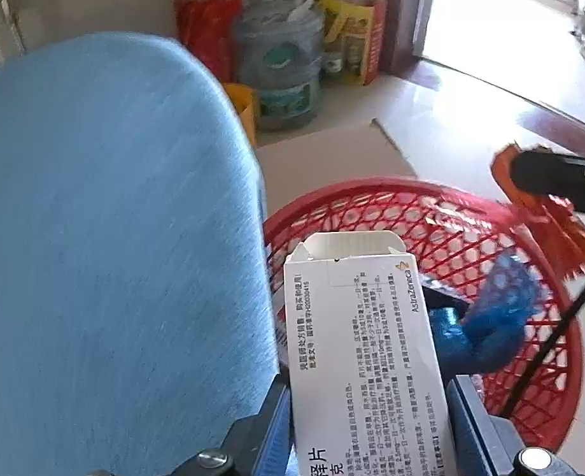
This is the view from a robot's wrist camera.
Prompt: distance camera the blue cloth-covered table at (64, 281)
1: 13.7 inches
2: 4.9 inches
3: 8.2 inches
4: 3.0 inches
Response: 3

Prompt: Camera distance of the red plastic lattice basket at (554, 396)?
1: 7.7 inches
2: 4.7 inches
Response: 1

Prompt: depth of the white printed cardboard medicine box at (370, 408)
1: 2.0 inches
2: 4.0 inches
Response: 2

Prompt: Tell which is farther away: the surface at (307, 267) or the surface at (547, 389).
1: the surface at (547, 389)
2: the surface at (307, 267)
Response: 1

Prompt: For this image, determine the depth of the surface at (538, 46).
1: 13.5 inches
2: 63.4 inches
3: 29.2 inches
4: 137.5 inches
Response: 2

